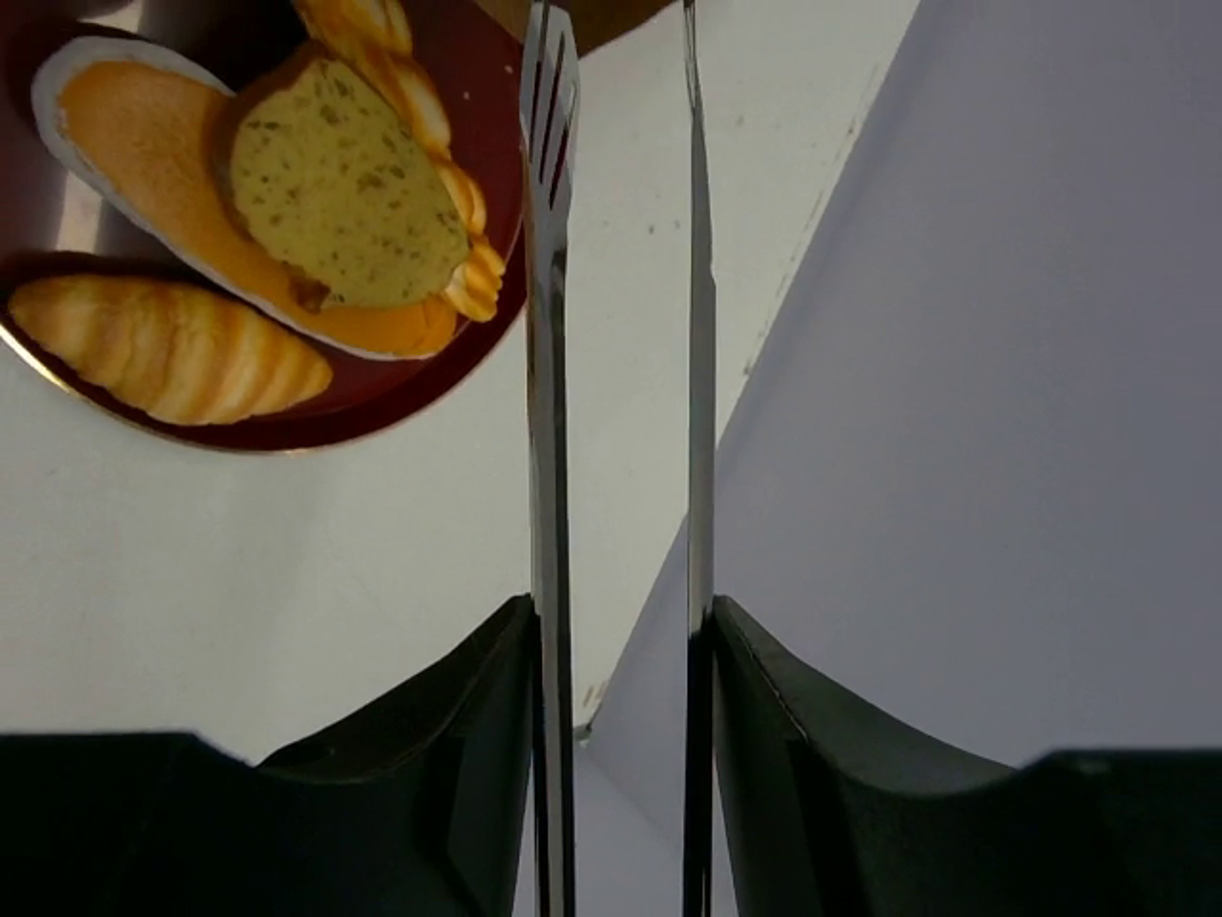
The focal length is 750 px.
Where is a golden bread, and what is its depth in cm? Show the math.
Position in the image: (180, 352)
Edges: (143, 412), (190, 286)
Size in pixels = √((190 - 143)² + (412 - 286)²) = 134 px
Physical size ≈ 6.2 cm
Distance = focal length · physical size / size in pixels = 750 · 6.2 / 134 = 34.7 cm
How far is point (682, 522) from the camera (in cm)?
78.3
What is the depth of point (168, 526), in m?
0.42
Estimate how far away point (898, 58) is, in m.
0.67
